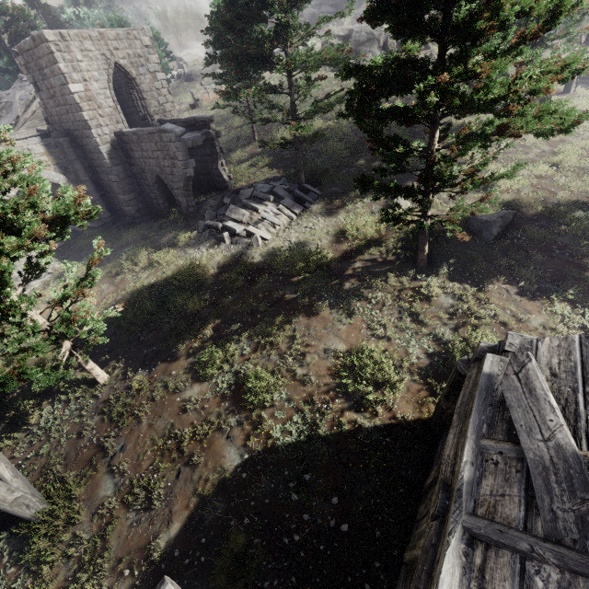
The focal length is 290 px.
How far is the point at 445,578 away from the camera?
2.61 m

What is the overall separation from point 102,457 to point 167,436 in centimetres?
199

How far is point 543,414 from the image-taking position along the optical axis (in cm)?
320

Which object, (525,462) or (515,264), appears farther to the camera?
(515,264)

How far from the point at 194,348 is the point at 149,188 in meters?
13.4

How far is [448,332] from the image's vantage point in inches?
348

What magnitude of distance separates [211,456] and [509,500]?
6.71 m

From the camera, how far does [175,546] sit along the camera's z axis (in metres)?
6.38

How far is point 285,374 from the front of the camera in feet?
28.8

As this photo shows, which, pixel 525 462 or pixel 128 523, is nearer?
pixel 525 462

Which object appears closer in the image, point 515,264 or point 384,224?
point 515,264

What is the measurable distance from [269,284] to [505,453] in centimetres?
950

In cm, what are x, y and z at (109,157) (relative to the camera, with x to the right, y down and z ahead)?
(-1100, -815, 1756)

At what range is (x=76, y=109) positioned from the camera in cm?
1609

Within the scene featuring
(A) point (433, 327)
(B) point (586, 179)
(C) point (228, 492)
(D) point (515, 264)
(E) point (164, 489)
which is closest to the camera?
(C) point (228, 492)

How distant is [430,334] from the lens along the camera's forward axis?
8.90 metres

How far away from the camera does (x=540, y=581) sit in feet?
7.69

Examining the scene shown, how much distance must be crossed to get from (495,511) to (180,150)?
56.4 feet

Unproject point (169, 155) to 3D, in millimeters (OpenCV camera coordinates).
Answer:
(-6676, -7415, 15766)

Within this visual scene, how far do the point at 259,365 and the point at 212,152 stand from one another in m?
14.9

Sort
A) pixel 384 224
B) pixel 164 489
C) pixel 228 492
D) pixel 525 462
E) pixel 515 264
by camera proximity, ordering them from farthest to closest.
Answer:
pixel 384 224 > pixel 515 264 > pixel 164 489 > pixel 228 492 > pixel 525 462

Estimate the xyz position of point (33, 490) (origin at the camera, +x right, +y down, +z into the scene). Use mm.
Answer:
(-6828, 5118, 7707)

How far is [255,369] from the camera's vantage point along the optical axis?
880 centimetres
